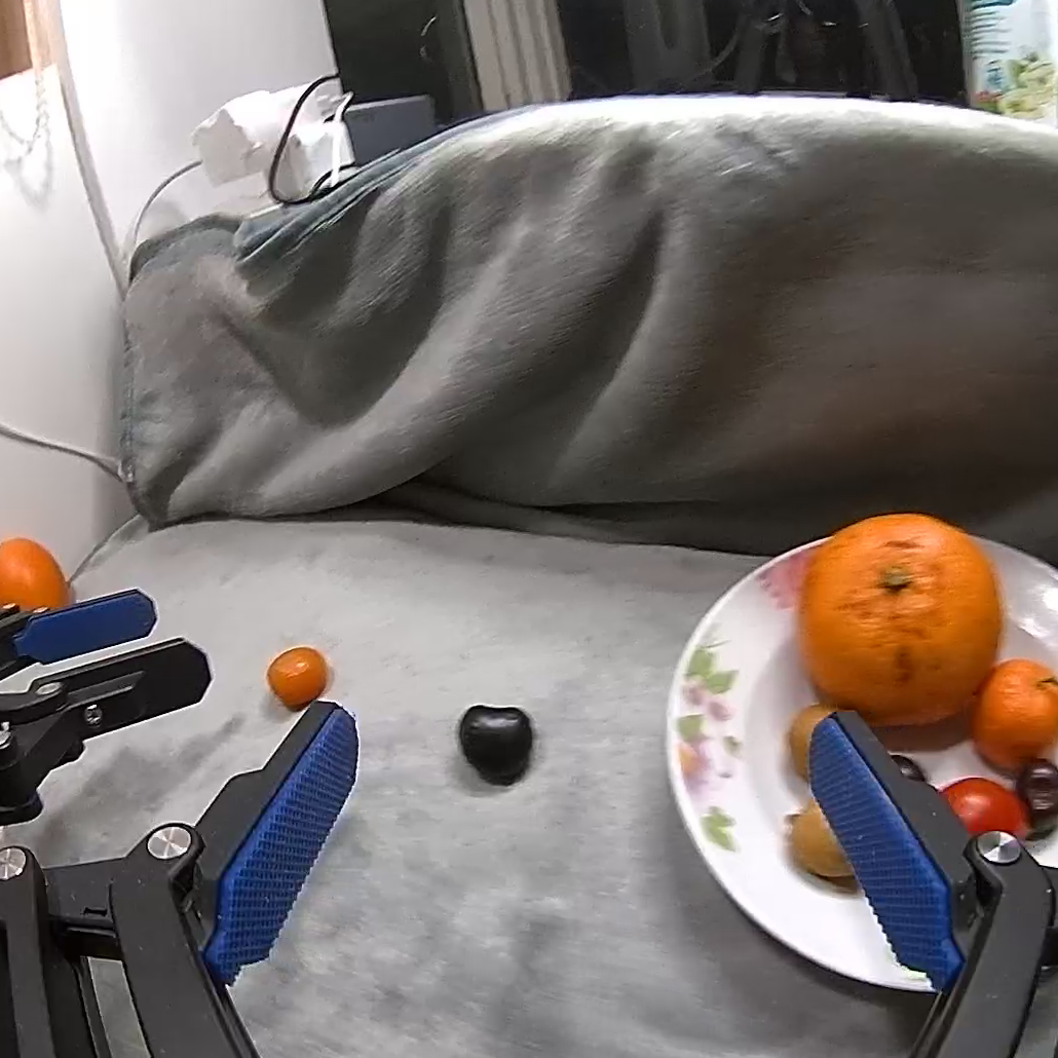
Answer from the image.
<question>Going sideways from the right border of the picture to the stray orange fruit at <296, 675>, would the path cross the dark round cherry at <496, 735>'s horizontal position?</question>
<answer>yes</answer>
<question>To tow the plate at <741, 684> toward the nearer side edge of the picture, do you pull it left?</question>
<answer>no</answer>
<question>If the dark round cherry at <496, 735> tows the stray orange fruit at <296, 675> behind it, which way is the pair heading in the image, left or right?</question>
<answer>right</answer>
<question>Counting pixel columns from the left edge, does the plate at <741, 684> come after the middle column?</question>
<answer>yes</answer>
